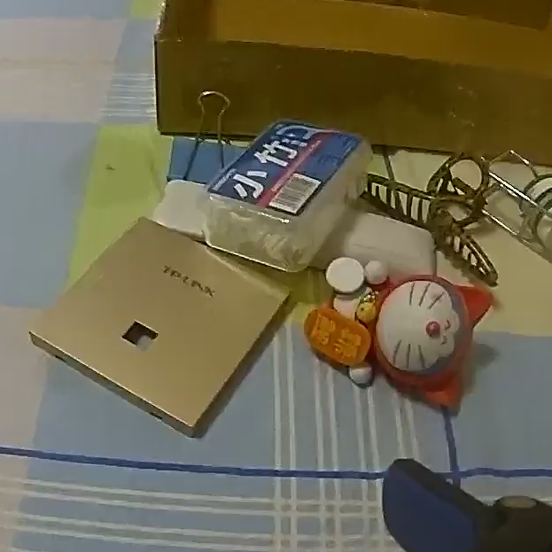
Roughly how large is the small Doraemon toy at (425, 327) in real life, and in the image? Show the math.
Real size ≈ 4.9 cm
Edges: (405, 389), (442, 278)
Apparent size = sqrt((442 - 405)^2 + (389 - 278)^2) = 117 px
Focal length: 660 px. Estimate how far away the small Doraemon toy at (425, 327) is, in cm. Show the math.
Distance = focal length * real size / apparent size = 660 * 4.9 / 117 = 27.6 cm
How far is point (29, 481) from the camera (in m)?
0.254
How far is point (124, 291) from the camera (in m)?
0.306
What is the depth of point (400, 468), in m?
0.131
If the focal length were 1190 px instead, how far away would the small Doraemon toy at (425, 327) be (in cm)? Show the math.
Distance = focal length * real size / apparent size = 1190 * 4.9 / 117 = 49.8 cm
